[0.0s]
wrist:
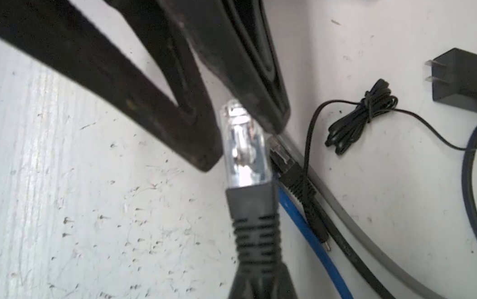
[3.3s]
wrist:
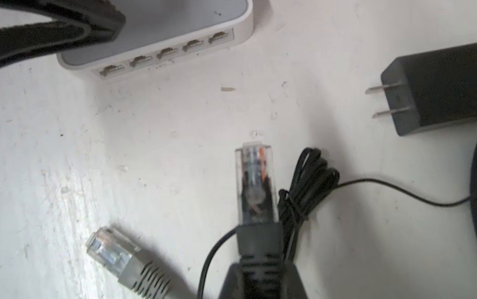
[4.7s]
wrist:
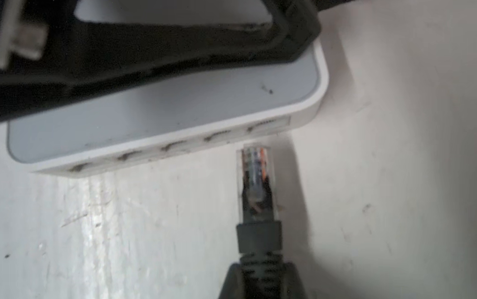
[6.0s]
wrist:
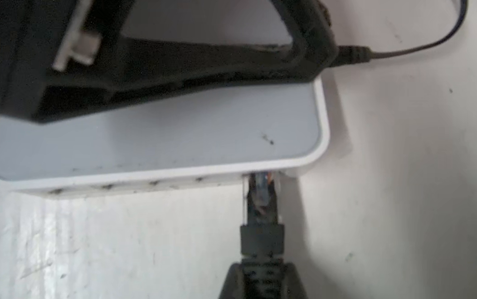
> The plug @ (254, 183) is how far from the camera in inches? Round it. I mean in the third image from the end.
4
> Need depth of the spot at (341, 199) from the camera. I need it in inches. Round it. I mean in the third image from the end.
6
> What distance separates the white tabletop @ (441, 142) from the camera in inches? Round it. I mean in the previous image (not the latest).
4
